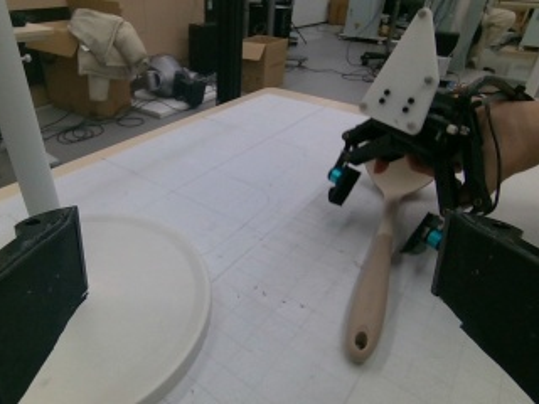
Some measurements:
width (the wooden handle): 2.4 centimetres
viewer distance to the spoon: 40.9 centimetres
